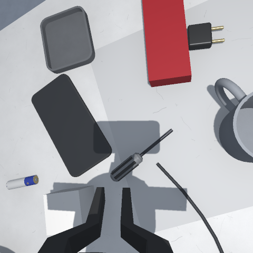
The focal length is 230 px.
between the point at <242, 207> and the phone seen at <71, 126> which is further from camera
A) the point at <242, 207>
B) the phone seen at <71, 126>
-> B)
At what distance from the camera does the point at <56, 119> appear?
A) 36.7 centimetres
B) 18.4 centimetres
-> A)
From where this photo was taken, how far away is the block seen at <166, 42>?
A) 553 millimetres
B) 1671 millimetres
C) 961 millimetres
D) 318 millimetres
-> D)
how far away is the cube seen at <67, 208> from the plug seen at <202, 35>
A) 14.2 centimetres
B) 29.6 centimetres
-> B)
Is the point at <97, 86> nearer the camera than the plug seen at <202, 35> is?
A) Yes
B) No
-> B)
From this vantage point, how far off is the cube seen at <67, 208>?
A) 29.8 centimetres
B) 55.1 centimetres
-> A)
